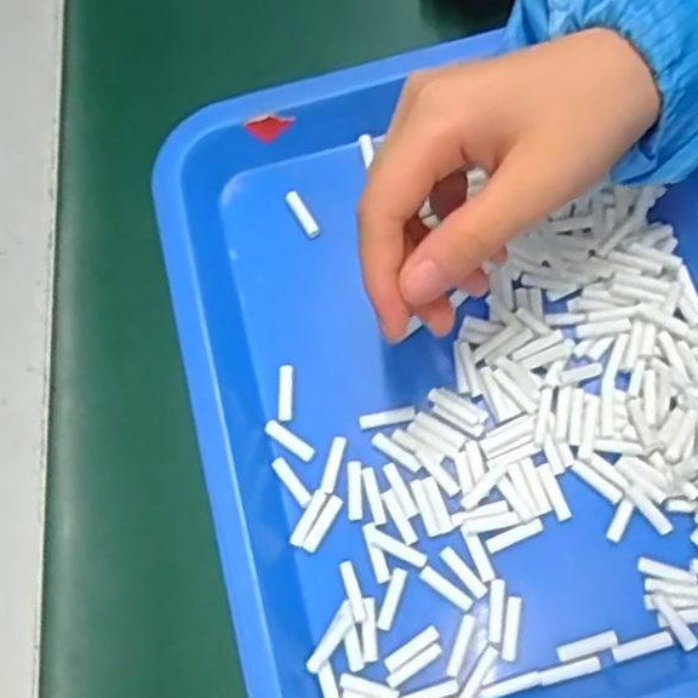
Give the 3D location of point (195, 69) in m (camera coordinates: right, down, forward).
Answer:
(-0.074, -0.139, 0.414)

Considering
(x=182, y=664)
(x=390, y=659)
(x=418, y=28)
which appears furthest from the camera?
(x=418, y=28)

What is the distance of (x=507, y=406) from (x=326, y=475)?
77mm

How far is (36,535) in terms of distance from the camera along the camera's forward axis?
1.113ft

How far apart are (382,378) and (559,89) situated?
13.9 centimetres

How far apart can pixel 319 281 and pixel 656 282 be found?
14.3 centimetres

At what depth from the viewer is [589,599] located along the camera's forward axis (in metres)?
0.299

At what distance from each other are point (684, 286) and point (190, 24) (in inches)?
10.82

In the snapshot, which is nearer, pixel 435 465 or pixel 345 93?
pixel 435 465

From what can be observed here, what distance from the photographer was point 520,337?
324mm

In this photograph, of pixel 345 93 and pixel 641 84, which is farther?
pixel 345 93

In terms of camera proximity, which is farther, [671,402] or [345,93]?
[345,93]

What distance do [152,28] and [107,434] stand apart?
20.5 centimetres

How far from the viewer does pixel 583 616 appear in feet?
0.977

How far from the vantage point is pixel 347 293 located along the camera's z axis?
354 millimetres

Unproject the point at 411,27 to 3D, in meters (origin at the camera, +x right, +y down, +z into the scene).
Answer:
(0.034, -0.165, 0.413)

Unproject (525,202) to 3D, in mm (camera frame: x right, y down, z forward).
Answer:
(57, -46, 253)

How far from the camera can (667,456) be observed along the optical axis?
0.975 ft

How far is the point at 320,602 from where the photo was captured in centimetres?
31.4

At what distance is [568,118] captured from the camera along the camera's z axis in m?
0.252

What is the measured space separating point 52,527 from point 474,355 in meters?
0.182

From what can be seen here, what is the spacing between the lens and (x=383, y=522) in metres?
0.318

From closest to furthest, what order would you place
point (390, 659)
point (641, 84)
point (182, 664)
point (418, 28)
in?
point (641, 84) → point (390, 659) → point (182, 664) → point (418, 28)
